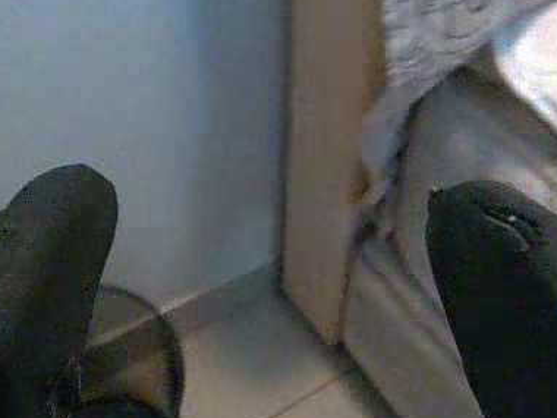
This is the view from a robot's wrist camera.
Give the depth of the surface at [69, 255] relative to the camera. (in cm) It's about 7.7 centimeters away.
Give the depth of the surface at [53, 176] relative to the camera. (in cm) It's about 9.0 centimeters away.
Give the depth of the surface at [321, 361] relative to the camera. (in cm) It's about 90.6 centimeters away.
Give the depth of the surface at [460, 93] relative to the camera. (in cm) It's about 52.3 centimeters away.
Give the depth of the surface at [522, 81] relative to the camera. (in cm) It's about 47.3 centimeters away.
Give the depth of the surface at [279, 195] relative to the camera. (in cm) It's about 87.9 centimeters away.
